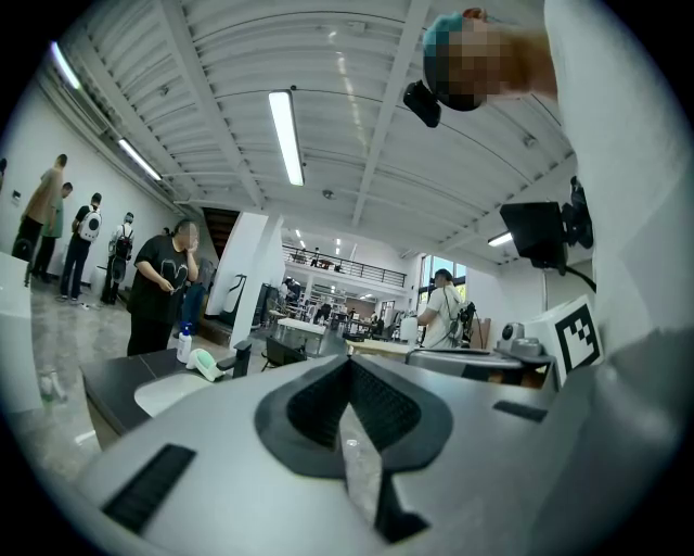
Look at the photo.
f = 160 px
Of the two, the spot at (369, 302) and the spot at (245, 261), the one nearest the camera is the spot at (245, 261).
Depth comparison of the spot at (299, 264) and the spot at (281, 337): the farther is the spot at (299, 264).
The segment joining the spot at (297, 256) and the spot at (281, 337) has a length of 259 cm.
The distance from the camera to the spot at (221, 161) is 188 cm.
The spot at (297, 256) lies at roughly 436 cm from the camera.
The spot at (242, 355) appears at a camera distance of 51 cm.
